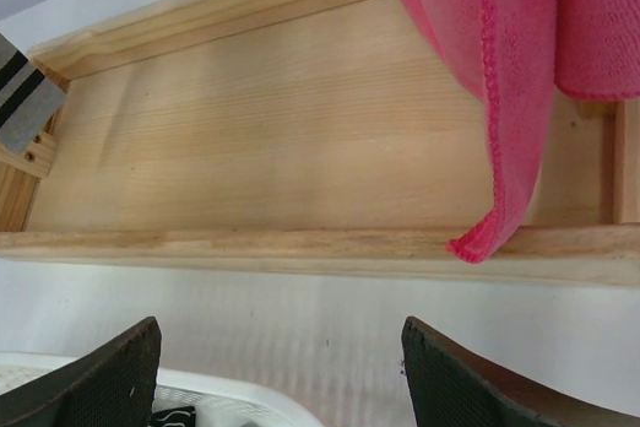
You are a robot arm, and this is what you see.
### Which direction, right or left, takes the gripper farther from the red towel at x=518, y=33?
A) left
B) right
A

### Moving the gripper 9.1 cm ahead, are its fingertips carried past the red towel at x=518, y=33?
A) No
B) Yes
B

